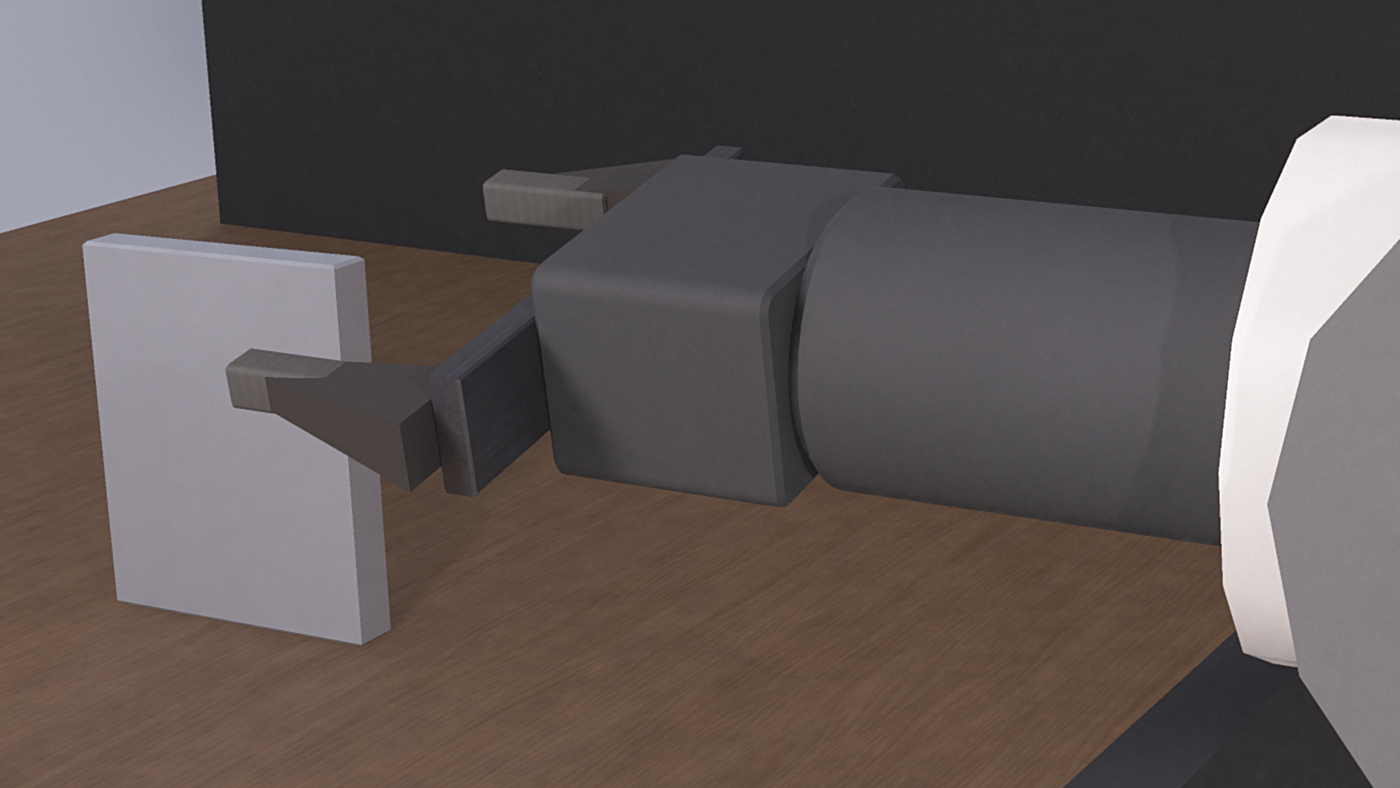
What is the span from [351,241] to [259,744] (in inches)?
100.26

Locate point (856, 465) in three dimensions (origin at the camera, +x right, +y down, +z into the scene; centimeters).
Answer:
(2.4, 1.1, 42.7)

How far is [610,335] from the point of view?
0.43m

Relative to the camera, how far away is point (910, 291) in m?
0.41

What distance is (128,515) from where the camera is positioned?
3.25m

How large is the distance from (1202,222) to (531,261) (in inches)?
183.29

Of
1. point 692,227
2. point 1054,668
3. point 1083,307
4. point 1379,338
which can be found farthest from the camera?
point 1054,668

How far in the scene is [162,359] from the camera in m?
3.16

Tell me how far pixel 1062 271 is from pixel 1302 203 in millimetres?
40

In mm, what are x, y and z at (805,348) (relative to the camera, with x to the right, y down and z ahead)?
(16, -7, 420)

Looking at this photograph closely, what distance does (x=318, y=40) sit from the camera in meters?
5.23

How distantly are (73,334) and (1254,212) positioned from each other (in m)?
1.96

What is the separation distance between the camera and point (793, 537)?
3.43 meters

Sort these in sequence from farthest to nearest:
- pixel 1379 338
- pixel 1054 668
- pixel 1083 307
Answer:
pixel 1054 668 > pixel 1083 307 > pixel 1379 338

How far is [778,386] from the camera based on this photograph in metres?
0.42

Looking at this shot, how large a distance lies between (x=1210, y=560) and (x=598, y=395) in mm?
2926

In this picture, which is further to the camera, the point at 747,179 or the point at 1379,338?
the point at 747,179

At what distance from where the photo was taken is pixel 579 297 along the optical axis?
431 millimetres

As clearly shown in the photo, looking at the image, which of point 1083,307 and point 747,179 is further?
point 747,179

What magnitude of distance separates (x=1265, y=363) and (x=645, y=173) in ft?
0.54

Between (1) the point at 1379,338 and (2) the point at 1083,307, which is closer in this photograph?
(1) the point at 1379,338

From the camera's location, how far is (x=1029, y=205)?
0.42m

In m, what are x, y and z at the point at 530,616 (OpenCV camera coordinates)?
(-0.196, 0.258, 3.189)
